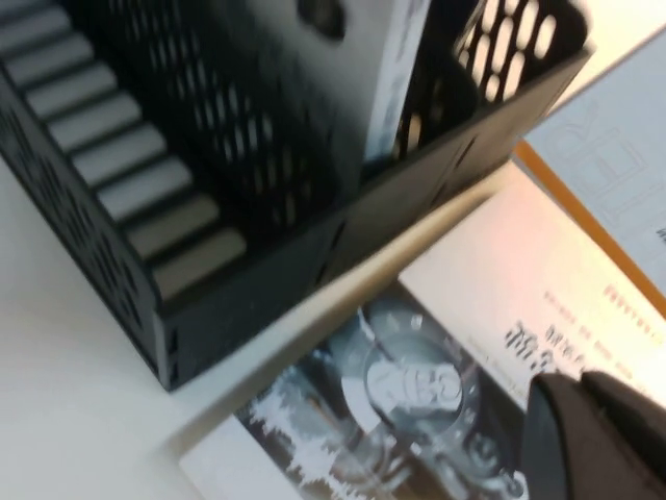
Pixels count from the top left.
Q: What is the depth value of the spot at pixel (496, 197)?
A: It's 35.8 cm away.
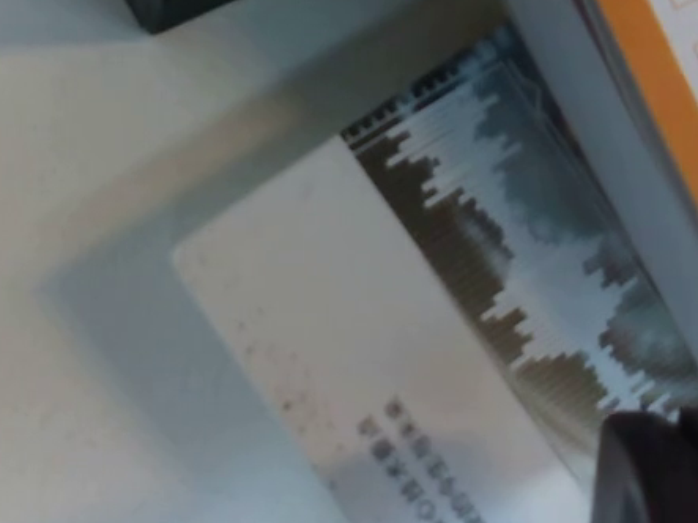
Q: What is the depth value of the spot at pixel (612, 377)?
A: It's 14.4 cm away.
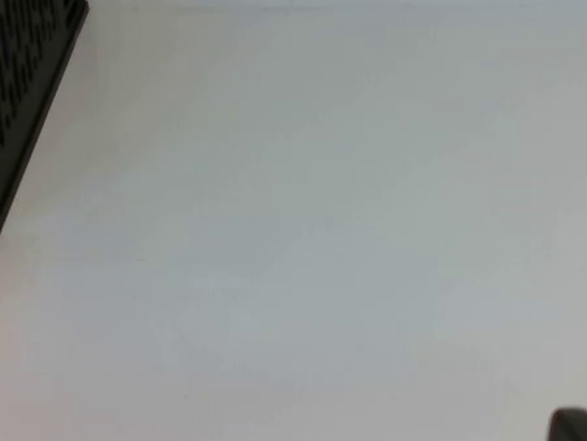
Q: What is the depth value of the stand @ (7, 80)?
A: It's 40.3 cm away.
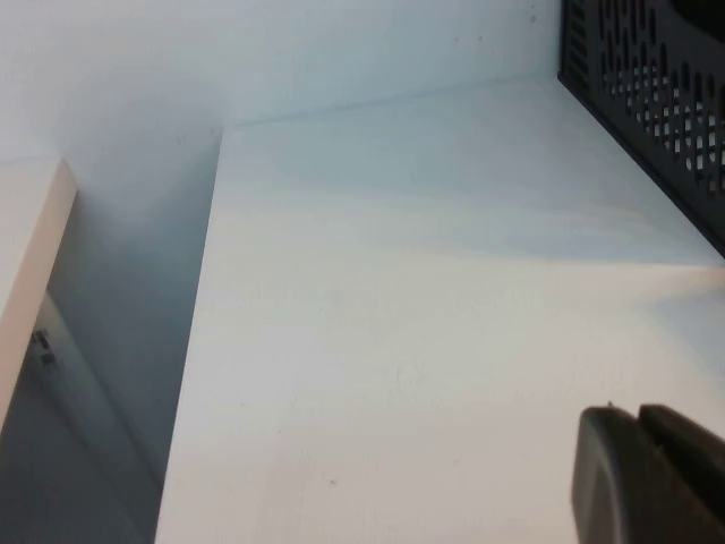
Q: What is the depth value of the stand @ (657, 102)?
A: It's 44.0 cm away.
